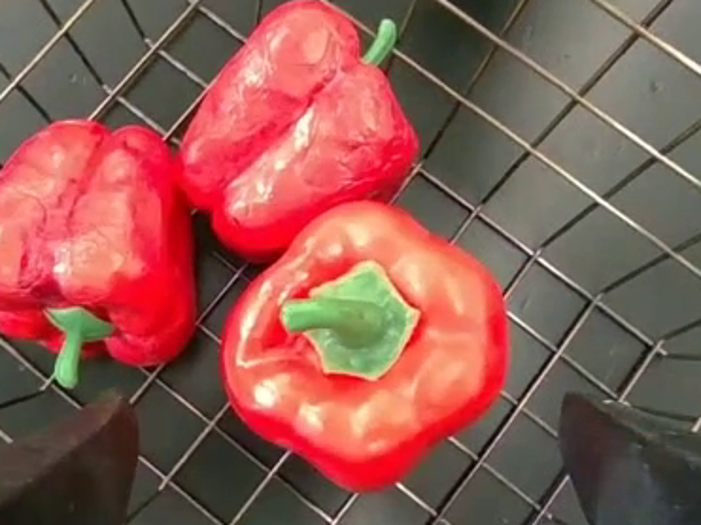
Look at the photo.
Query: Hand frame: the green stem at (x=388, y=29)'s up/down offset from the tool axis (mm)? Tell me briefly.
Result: You need 74 mm up.
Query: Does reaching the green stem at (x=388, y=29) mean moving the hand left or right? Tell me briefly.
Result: From what I can see, right.
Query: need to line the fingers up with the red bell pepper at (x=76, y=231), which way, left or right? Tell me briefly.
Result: That's left.
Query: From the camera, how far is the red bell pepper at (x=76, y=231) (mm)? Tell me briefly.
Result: The depth is 176 mm.
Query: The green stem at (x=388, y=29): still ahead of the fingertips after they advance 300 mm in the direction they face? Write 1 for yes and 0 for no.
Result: 0
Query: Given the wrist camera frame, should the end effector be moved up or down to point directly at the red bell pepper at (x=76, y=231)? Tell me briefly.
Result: The gripper should go up.
